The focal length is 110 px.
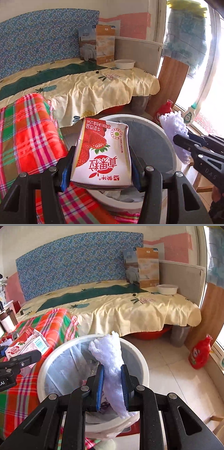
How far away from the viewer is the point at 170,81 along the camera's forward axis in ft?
3.048

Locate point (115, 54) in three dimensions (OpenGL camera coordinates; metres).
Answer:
(0.061, 0.777, -1.292)

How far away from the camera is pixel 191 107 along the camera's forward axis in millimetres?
827

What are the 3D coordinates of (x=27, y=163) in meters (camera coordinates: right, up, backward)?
(-0.171, -0.102, -0.145)

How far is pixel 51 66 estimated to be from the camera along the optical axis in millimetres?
1042

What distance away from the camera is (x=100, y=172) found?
7.7 cm

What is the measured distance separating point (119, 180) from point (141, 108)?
3.545 feet

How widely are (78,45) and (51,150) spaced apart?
1.519 m

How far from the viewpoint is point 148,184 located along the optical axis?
2.34 inches

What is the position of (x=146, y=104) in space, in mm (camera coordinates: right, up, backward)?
(366, 82, -1098)

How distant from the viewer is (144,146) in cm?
30.9

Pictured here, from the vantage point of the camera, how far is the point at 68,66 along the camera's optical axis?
1049 mm

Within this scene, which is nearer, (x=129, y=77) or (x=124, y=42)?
(x=129, y=77)

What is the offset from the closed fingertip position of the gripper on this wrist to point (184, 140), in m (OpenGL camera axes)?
(0.129, 0.004, -0.009)

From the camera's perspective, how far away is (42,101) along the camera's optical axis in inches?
13.19

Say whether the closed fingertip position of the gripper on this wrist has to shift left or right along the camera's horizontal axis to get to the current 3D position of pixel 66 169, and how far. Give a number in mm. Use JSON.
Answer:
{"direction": "left", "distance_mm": 23}

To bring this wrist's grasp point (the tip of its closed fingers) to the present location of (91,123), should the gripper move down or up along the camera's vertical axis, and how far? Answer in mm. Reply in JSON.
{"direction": "up", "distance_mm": 33}

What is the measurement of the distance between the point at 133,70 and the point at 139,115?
1.613ft

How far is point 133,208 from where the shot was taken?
0.371 feet

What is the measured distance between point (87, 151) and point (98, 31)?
4.074 ft

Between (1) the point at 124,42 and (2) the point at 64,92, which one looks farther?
(1) the point at 124,42

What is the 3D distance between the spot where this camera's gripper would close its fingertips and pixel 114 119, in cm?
17.3

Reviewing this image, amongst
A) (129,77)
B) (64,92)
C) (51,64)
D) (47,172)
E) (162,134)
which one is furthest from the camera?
(51,64)

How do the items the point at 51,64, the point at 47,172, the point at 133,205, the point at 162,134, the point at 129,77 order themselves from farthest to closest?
the point at 51,64, the point at 129,77, the point at 162,134, the point at 133,205, the point at 47,172

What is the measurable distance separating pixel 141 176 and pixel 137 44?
1253 millimetres

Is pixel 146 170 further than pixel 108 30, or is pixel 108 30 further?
pixel 108 30

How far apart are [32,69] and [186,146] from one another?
146.5 centimetres
